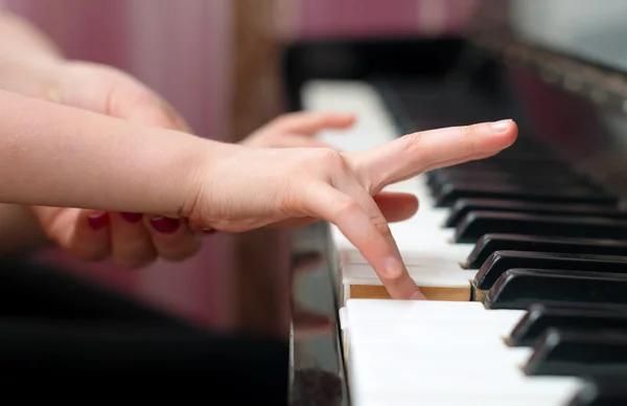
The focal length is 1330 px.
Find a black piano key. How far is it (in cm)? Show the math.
Location: (519, 194)
Edge pixels: (434, 194), (616, 198)
Size in the image = √((616 - 434)² + (198 - 194)²) = 182 px
True size ≈ 9.0 cm
Depth = focal length · true size / size in the image = 1330 · 9.0 / 182 = 65.8 cm
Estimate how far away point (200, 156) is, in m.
0.550
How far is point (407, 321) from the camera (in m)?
0.498
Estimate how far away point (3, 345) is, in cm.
80.2
